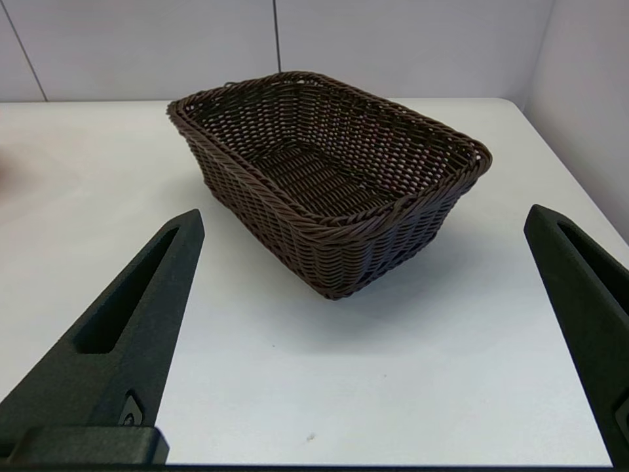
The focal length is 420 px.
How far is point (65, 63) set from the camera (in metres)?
0.689

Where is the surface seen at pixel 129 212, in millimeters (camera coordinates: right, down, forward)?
(-208, -27, 479)

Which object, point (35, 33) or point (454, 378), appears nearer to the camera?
point (454, 378)

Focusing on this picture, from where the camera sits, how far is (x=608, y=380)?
84 millimetres

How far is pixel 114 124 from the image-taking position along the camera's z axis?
2.198 ft

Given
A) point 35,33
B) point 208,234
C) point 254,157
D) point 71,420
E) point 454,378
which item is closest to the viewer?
point 71,420

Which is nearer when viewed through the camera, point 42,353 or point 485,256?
point 42,353

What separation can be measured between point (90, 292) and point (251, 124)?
0.259 meters

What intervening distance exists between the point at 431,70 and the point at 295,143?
281 millimetres

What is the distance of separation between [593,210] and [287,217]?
35.1cm

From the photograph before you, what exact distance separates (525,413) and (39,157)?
0.650 m

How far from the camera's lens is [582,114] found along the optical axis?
524 millimetres

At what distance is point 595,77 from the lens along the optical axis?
1.627 ft

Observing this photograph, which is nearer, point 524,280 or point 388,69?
point 524,280

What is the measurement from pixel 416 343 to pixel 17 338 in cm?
31.9

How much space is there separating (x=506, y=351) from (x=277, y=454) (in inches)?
7.20

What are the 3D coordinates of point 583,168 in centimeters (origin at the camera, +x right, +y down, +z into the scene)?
(33.6, -8.4, 51.7)

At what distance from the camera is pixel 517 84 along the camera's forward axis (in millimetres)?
678

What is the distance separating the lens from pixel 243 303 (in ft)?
1.195

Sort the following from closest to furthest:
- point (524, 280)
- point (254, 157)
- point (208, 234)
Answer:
point (524, 280) → point (208, 234) → point (254, 157)

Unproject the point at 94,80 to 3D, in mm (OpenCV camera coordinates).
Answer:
(-364, -257, 707)

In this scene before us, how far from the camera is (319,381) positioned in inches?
11.93

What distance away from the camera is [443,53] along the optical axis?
65.2cm
